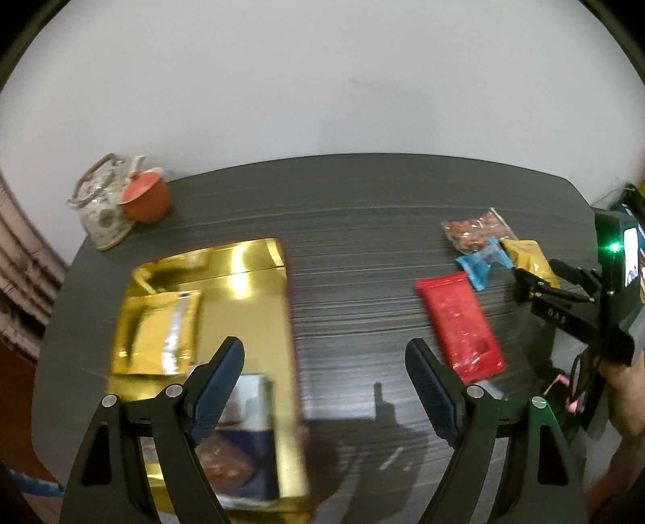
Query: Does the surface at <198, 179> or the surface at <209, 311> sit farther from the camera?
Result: the surface at <198, 179>
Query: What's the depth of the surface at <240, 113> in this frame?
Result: approximately 32.8 centimeters
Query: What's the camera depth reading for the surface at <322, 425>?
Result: approximately 16.7 centimeters
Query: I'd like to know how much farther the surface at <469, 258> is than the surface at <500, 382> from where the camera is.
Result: approximately 6.8 centimeters
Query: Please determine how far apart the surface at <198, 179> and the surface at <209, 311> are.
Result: approximately 29.4 centimeters
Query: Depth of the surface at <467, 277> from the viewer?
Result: approximately 22.6 centimeters
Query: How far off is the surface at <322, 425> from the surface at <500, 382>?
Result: approximately 16.1 centimeters
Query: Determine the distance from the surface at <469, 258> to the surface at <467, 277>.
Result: approximately 2.3 centimeters
